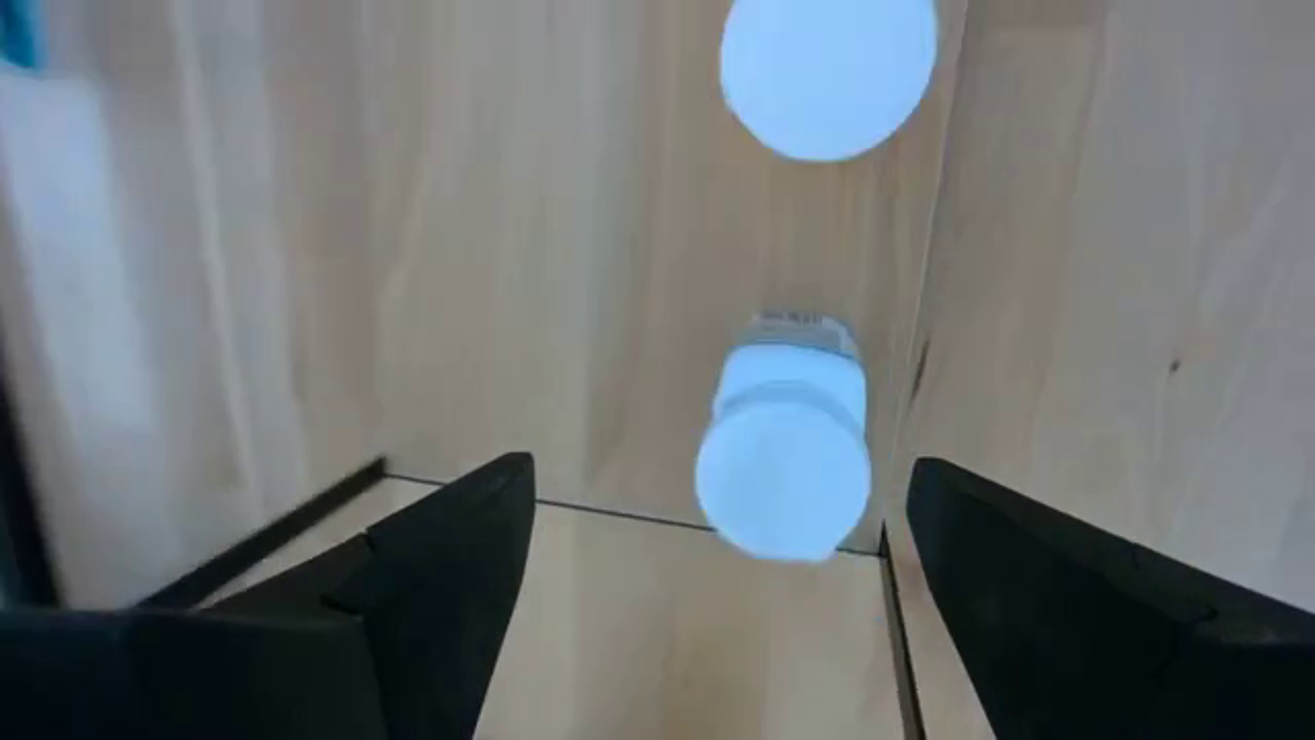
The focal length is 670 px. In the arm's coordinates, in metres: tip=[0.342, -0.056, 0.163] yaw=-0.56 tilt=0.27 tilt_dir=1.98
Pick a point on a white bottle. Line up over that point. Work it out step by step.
White bottle: pixel (781, 471)
Where the gripper would land: (749, 428)
Error right in the image ≈ 0.008 m
Error up in the image ≈ -0.010 m
Image right, in the arm's axes = (cos(yaw), sin(yaw)) = (cos(-0.56), sin(-0.56)) = (0.847, -0.531)
Image up, in the arm's axes = (-sin(yaw), cos(yaw)) = (0.531, 0.847)
Move = error right × image right + error up × image up = 0.008 × (0.847, -0.531) + (-0.010) × (0.531, 0.847) = (0.001, -0.013) m
New position = tip + move = (0.342, -0.056) + (0.001, -0.013) = (0.343, -0.069) m
Length of the move = √(0.001² + (-0.013)²) = 0.013 m
Lined up before moving (within 0.02 m)? 0.013 < 0.02, so yes
